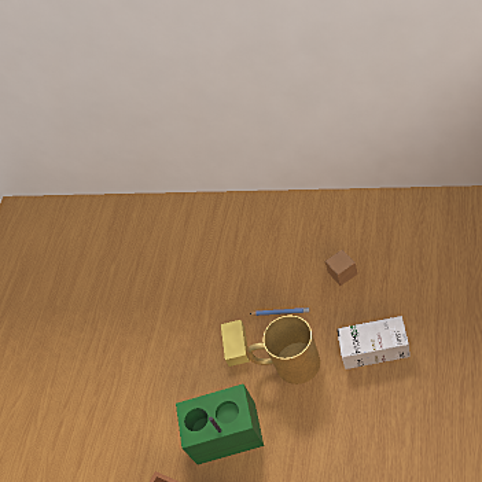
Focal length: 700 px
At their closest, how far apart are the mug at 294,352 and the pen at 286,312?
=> 2.2 in
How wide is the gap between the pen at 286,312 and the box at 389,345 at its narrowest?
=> 2.9 in
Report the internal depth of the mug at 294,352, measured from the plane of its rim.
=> 3.2 in
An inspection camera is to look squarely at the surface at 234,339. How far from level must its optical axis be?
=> 90°
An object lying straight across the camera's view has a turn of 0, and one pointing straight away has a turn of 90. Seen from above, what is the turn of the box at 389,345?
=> 4°
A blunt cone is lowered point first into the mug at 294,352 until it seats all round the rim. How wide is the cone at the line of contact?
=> 2.7 in
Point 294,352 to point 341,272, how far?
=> 5.8 in
